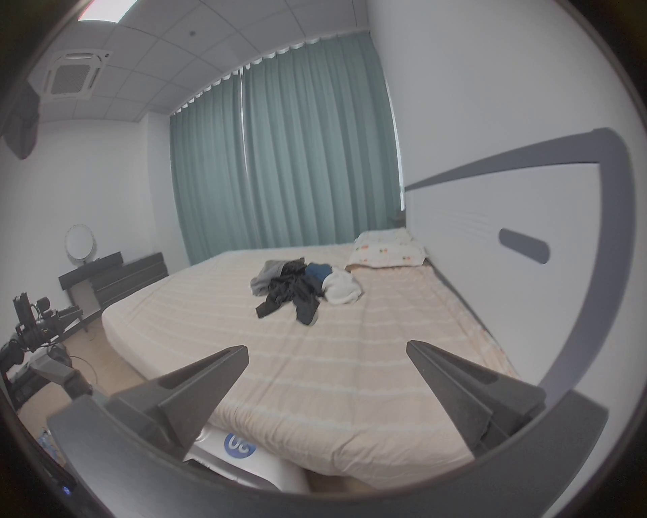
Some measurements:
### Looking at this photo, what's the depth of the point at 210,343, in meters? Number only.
0.469

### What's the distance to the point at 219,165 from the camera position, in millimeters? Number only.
1948

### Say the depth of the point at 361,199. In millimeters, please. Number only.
1734

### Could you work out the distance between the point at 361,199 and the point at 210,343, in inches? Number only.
67.9

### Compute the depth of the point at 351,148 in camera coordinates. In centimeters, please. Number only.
158.2

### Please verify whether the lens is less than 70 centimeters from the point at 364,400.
Yep.

